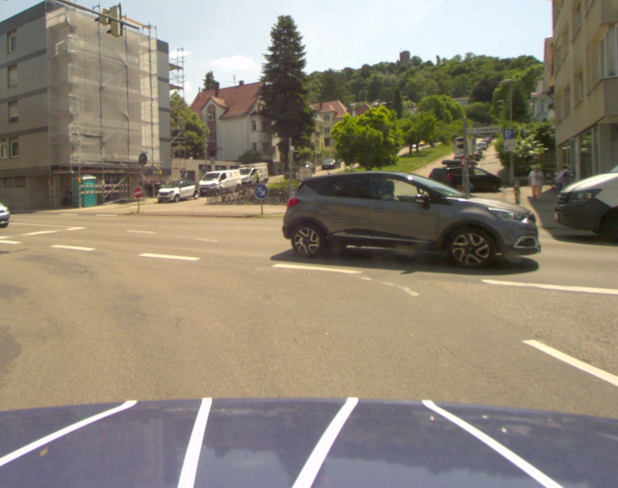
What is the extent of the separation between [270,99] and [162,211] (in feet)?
131

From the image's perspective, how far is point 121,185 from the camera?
29.3 m

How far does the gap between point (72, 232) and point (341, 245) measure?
34.0 ft

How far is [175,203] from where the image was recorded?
28.8 m

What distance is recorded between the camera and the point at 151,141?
1257 inches

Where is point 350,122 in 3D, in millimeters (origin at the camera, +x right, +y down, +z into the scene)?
(3232, -10669, 38532)

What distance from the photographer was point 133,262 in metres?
8.60

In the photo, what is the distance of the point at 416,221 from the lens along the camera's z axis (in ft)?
24.5

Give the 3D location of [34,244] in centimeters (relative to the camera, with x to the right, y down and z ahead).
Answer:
(-769, 13, 1074)

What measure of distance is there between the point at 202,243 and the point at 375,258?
4438 mm

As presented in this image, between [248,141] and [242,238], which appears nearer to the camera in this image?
[242,238]

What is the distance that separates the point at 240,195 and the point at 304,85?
38.4 m

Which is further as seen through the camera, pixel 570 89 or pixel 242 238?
pixel 570 89

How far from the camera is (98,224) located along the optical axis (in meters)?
16.3

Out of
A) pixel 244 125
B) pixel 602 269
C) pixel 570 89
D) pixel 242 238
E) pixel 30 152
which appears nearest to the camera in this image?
pixel 602 269

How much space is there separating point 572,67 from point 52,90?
29.5 m

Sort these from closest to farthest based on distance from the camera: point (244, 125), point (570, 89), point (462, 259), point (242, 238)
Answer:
point (462, 259)
point (242, 238)
point (570, 89)
point (244, 125)

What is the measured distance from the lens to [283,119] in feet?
188

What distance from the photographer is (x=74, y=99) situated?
24.8 metres

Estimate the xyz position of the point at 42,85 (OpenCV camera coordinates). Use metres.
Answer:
(-18.62, -10.88, 25.71)

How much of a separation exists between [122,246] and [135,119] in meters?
25.6

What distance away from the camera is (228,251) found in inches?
383

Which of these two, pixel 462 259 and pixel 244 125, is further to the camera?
pixel 244 125
